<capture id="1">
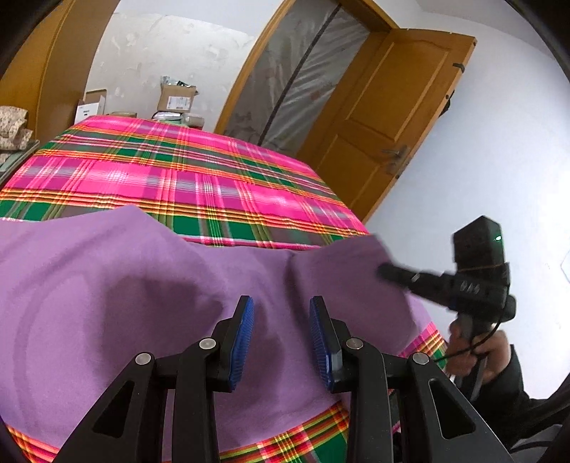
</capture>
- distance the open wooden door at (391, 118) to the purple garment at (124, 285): 140 cm
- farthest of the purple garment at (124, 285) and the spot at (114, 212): The spot at (114, 212)
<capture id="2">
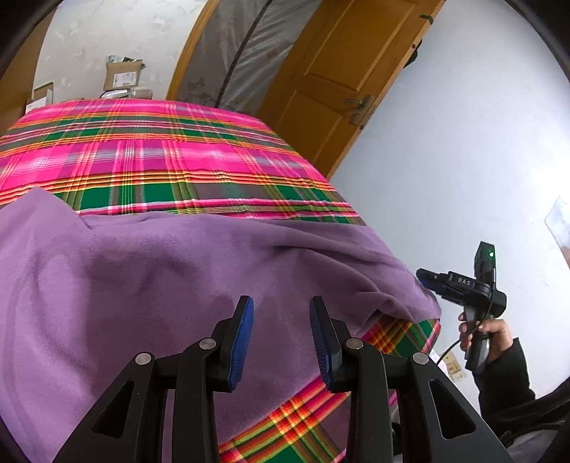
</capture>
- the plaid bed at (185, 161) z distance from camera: 28 cm
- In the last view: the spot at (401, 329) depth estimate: 23 cm
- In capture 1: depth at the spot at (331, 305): 21 cm
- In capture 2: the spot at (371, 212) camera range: 125 cm
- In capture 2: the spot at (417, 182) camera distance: 100 cm
